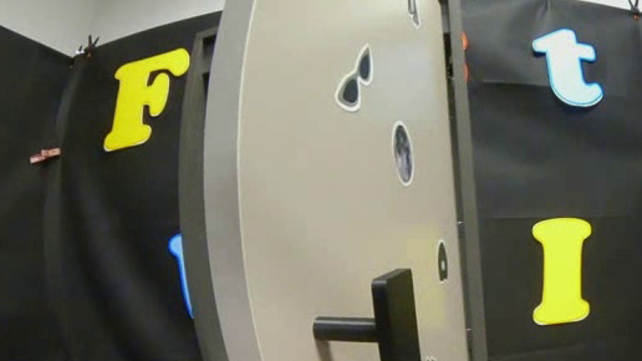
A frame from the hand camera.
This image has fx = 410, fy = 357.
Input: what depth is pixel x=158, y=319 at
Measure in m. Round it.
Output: 0.96 metres
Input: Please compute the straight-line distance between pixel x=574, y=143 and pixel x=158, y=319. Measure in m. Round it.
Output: 1.18 metres
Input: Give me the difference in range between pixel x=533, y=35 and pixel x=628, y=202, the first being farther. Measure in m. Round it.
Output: 0.12 metres
